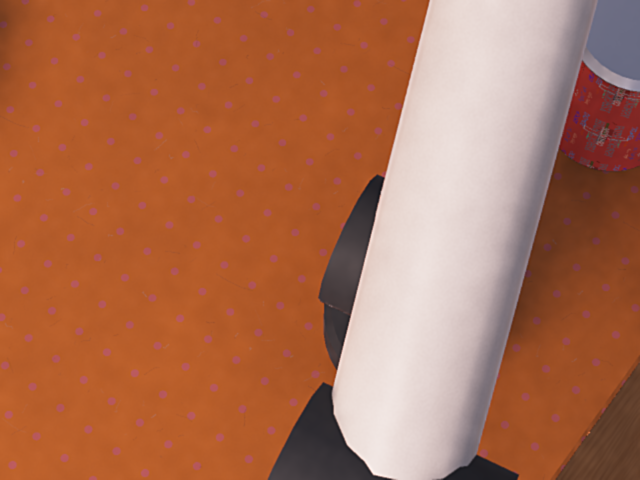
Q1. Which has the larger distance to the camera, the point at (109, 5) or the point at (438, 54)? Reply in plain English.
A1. Of the point at (109, 5) and the point at (438, 54), the one with the larger depth is the point at (109, 5).

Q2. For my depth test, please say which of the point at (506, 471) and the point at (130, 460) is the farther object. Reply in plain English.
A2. Of the point at (506, 471) and the point at (130, 460), the more distant from the viewpoint is the point at (130, 460).

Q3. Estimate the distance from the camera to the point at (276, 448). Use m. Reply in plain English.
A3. From the lens, the point at (276, 448) is about 0.871 m away.

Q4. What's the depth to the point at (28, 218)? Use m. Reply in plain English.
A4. The distance between the lens and the point at (28, 218) is 0.915 m.

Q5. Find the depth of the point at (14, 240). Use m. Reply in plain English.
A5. The point at (14, 240) appears at a camera distance of 0.910 m.

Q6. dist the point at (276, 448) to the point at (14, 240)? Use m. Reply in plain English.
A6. Going straight from the point at (276, 448) to the point at (14, 240) covers 0.186 m.

